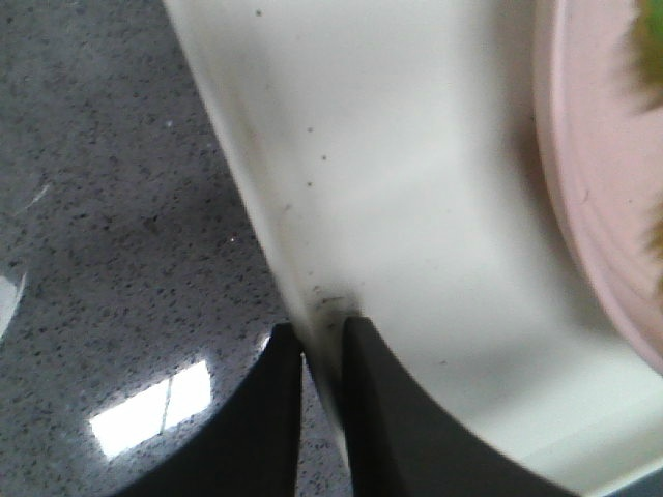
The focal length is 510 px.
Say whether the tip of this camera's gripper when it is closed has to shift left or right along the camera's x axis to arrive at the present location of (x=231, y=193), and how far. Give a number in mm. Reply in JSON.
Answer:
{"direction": "left", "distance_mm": 41}

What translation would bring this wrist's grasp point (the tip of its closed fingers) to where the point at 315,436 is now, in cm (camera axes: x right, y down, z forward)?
(-0.3, 7.8, 14.5)

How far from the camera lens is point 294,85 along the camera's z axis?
0.399 feet

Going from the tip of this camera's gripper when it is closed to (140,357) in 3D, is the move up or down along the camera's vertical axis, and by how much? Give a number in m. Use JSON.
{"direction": "down", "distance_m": 0.031}

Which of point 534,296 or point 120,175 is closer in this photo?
point 534,296

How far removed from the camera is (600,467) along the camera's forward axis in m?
0.146

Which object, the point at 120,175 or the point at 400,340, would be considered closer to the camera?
the point at 400,340

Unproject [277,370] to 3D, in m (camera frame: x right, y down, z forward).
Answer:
(-0.008, 0.026, 0.092)

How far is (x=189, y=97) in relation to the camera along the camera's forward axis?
0.245 metres

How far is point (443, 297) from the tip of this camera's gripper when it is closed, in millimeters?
33

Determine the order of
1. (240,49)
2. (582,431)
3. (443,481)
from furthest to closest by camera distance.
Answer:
(582,431) > (240,49) > (443,481)

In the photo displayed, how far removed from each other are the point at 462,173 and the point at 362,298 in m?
0.041

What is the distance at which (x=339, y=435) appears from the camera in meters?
0.134

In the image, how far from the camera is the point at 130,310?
24.0 centimetres

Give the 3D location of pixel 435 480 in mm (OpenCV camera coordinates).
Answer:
(14, 30, 61)

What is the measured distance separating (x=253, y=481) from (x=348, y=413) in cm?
4.9

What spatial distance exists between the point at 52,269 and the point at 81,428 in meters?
0.074

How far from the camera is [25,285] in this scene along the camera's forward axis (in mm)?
233

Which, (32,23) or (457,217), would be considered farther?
(32,23)

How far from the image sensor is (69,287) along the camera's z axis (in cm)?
23.6

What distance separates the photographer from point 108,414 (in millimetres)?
238

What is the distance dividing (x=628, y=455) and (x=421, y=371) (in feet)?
0.234

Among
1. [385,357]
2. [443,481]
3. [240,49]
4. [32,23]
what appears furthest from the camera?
[32,23]

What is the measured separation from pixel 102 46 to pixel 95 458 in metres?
0.190

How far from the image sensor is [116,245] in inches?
9.47

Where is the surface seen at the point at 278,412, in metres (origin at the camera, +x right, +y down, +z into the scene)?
(-0.006, 0.029, 0.079)

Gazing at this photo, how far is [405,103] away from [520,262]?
49mm
